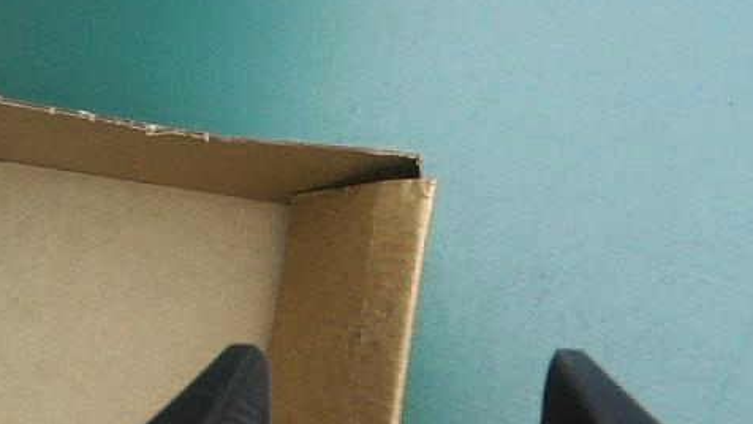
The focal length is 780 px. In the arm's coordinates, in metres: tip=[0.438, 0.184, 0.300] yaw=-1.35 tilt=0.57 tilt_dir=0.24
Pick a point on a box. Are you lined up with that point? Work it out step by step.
Box: at (84, 257)
Spot straight below the gripper: (403, 385)
Offset right in the picture ≈ -0.134 m
Offset up in the picture ≈ 0.048 m
Picture right, in the arm's axes = (cos(yaw), sin(yaw)) = (cos(-1.35), sin(-1.35)) = (0.219, -0.976)
Picture up, in the arm's axes = (-sin(yaw), cos(yaw)) = (0.976, 0.219)
Move = offset right · picture right + offset up · picture up = -0.134 · (0.219, -0.976) + 0.048 · (0.976, 0.219) = (0.018, 0.141) m
New position = tip + move = (0.438, 0.184) + (0.018, 0.141) = (0.456, 0.325) m
Distance to move = √(0.018² + 0.141²) = 0.142 m
Lined up (within 0.02 m)? 0.142 ≥ 0.02, so no
